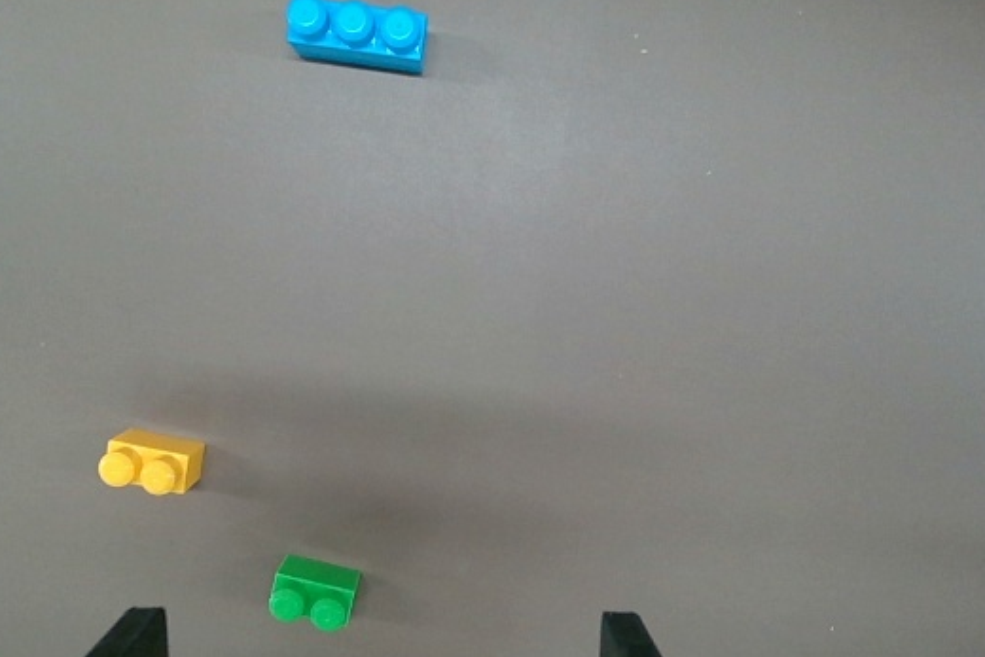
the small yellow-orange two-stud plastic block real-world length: 6.9 centimeters.
